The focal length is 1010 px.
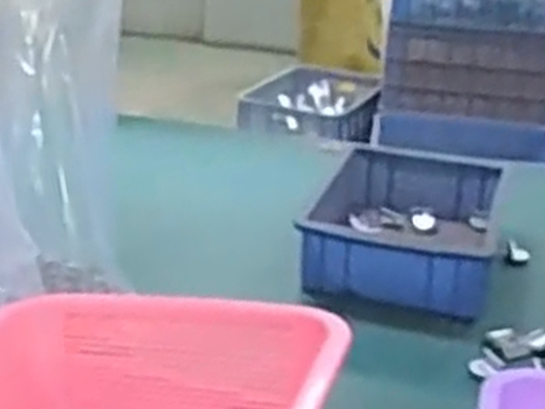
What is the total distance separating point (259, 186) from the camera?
1018 millimetres

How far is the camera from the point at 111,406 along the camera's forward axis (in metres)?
0.612

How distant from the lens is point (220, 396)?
0.593 meters

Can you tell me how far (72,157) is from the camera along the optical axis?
0.737 meters

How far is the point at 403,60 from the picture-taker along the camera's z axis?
2752 mm

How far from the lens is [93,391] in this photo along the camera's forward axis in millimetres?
614

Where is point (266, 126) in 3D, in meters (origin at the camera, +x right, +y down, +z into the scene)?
(-0.017, -0.215, 2.760)

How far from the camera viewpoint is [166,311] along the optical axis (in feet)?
1.991

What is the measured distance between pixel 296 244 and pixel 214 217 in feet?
0.310

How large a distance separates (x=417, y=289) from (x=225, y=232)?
20.5cm

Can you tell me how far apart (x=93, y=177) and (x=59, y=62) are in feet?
0.376

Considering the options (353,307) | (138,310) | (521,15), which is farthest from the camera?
(521,15)

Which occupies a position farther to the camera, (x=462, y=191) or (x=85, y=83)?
(x=462, y=191)

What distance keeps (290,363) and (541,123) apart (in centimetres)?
204.7

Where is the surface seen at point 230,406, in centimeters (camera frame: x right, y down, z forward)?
(-2.4, 11.8, 59.0)

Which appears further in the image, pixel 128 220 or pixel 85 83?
pixel 128 220

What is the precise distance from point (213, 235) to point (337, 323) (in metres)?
0.432

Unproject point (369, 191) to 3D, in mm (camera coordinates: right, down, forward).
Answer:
(102, -14, 1066)

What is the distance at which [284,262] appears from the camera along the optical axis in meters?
0.942

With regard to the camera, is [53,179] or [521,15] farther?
[521,15]

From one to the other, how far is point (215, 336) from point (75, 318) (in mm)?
92

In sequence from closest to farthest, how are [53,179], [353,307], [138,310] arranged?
[138,310] → [53,179] → [353,307]

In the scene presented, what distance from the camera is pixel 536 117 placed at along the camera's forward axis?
2.471 m
